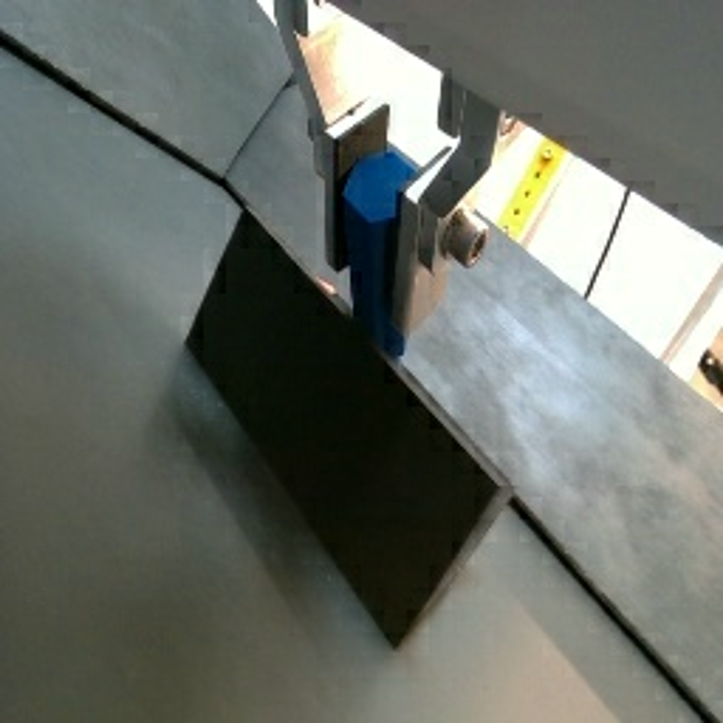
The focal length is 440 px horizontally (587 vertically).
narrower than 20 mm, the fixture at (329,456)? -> nope
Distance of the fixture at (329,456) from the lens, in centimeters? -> ~14.5 cm
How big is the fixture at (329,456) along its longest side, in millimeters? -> ~119 mm
